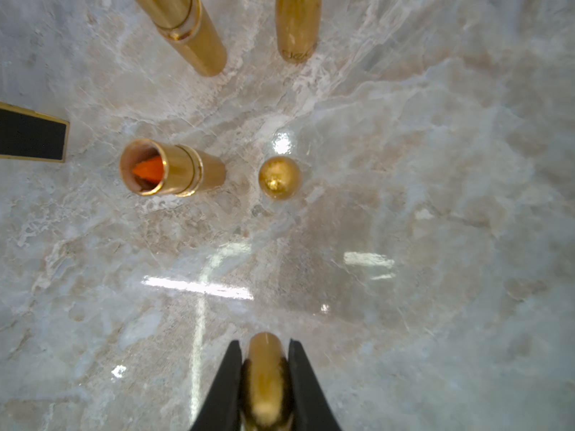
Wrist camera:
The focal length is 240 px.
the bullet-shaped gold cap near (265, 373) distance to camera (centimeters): 6.9
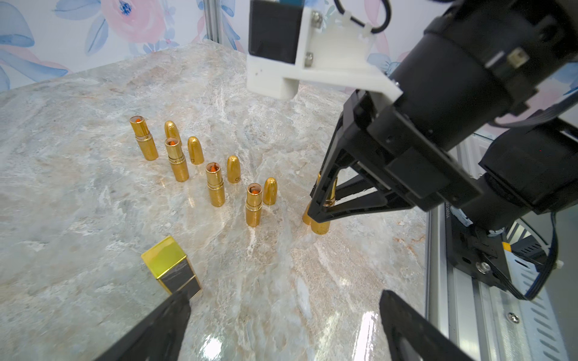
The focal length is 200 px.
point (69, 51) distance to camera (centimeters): 41.5
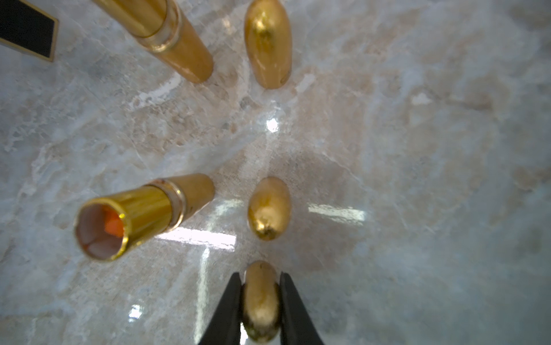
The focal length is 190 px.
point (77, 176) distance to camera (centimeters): 11.7
